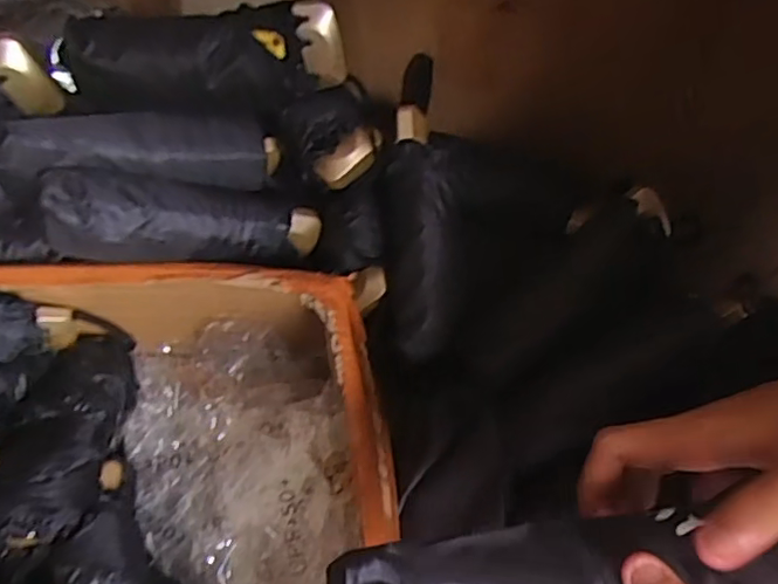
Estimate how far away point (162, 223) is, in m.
0.412
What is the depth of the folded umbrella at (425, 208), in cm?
44.7
